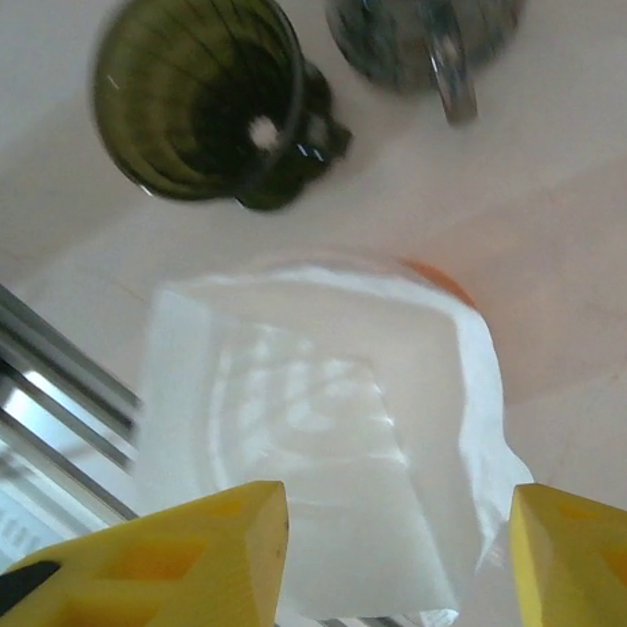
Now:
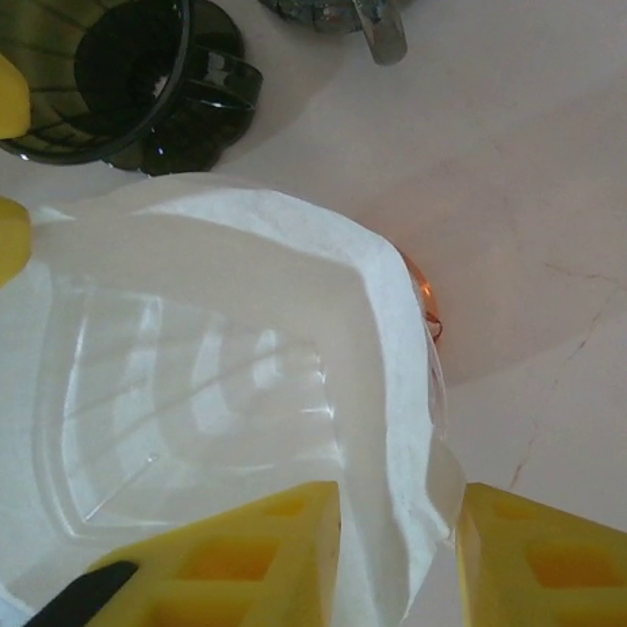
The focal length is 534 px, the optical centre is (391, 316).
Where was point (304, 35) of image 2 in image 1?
[383, 90]
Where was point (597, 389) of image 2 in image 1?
[626, 418]
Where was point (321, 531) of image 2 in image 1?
on the gripper
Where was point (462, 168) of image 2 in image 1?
[516, 214]
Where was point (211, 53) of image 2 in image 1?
[313, 116]
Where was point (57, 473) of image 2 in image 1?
[208, 462]
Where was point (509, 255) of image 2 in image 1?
[554, 293]
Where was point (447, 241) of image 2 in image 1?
[499, 278]
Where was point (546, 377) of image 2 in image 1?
[580, 404]
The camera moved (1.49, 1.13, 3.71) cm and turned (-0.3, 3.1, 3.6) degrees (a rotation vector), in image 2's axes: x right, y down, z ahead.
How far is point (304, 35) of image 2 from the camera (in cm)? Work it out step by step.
Same point in image 1: (383, 90)
Lens distortion: small
Corrected for the turn = (383, 90) rotated by (0.3, -3.1, -3.6) degrees = (340, 88)
Disparity in y = 88 - 35 = 53 px
Pixels from centre = 88 - 316 = -228 px
Depth = (focal length · move down - pixels from centre · move ahead) / disparity = (534 · 1.13 - (-228) · 3.71) / 53 = (603.42 - (-845.88)) / 53 = 1449.3 / 53 = 27.3 cm
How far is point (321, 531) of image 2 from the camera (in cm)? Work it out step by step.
Same point in image 1: it moves with the camera, so can't triangulate
Depth ≈ 7.6 cm
